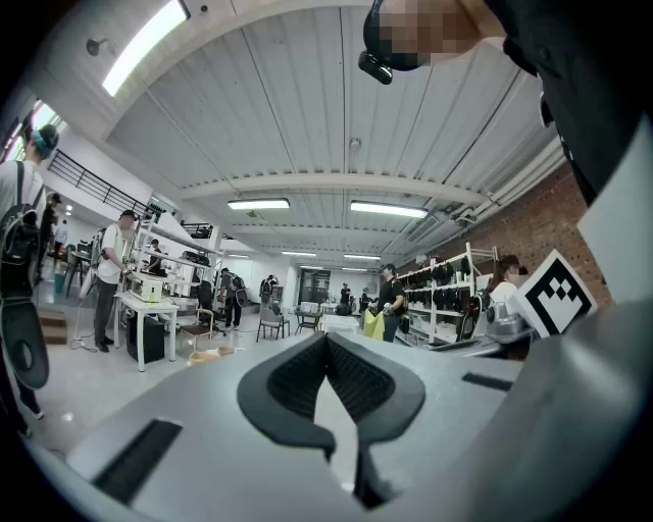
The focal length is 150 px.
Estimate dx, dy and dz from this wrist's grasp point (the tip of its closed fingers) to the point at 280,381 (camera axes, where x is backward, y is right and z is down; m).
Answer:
(0.050, -0.030, 0.003)

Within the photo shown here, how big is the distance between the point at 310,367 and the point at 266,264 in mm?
4582

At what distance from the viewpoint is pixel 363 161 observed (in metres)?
1.688

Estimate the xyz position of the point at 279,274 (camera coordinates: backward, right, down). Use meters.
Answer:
(-4.242, -1.361, 0.392)

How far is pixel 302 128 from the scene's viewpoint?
51.56 inches

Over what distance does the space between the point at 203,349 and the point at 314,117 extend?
3.278m

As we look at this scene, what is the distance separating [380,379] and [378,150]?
6.736 feet

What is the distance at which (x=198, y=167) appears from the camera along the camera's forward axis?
166.5 cm

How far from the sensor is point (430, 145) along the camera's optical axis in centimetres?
131.2

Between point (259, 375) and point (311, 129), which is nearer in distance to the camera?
point (259, 375)

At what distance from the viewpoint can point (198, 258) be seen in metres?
2.356

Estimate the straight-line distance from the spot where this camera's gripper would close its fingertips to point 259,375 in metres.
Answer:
0.066

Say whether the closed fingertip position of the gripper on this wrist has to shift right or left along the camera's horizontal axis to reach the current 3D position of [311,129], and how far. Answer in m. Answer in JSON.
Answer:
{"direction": "left", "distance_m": 0.169}

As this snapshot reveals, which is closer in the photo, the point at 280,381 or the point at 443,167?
the point at 280,381

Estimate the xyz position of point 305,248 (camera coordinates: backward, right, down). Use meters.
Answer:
(-4.269, -0.602, -0.358)

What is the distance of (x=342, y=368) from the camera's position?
0.272 ft

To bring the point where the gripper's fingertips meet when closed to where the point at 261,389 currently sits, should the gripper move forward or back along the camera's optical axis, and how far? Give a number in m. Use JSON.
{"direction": "back", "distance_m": 0.060}

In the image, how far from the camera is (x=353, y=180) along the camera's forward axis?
181.9 cm

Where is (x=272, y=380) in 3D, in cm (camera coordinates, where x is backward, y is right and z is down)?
(-5.6, -2.4, 5.3)

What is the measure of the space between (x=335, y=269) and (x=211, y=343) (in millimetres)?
3253

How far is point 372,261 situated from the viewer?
165.33 inches

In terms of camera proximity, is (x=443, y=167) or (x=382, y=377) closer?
(x=382, y=377)

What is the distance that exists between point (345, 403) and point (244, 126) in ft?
6.927

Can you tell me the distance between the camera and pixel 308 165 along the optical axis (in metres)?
1.794

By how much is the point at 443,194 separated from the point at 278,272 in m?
4.111
